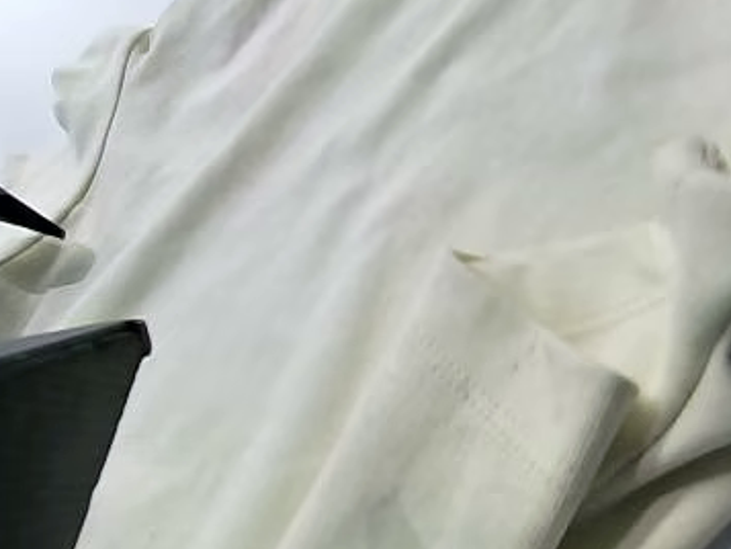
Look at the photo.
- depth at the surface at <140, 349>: 0.10 m
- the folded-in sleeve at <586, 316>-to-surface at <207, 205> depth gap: 0.11 m
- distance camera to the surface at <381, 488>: 0.12 m
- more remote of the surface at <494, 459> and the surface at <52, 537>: the surface at <494, 459>
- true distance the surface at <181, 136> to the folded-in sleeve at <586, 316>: 0.19 m
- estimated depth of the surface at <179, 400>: 0.18 m
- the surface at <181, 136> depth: 0.26 m
